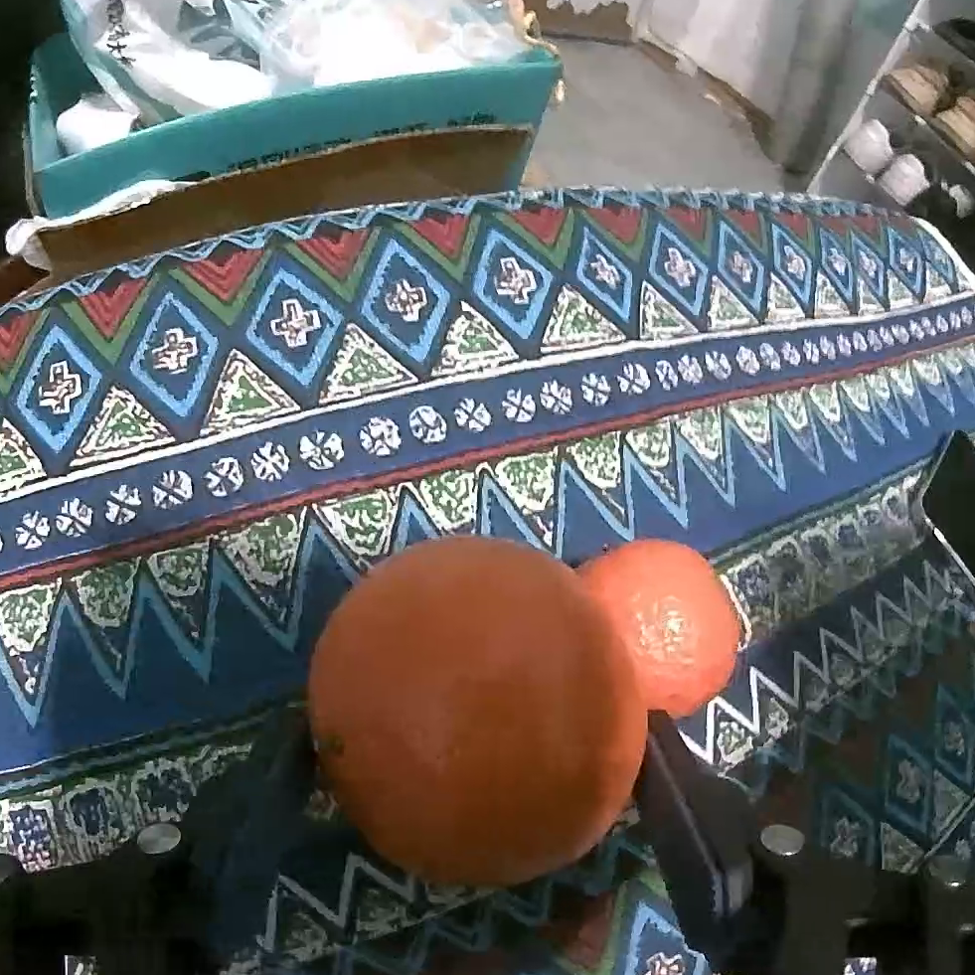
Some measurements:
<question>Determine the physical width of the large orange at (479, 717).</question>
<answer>5.5 cm</answer>
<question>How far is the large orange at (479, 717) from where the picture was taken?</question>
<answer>8.9 cm</answer>
